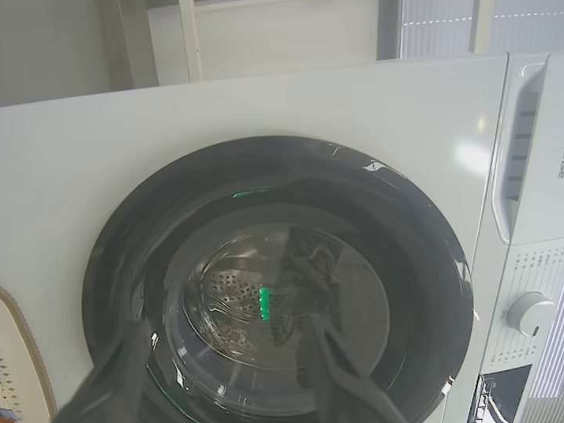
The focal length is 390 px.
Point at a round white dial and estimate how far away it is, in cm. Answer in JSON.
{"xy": [532, 314], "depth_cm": 44.8}
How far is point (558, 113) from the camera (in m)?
0.364
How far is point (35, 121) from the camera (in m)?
0.412
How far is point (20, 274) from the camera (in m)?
0.497
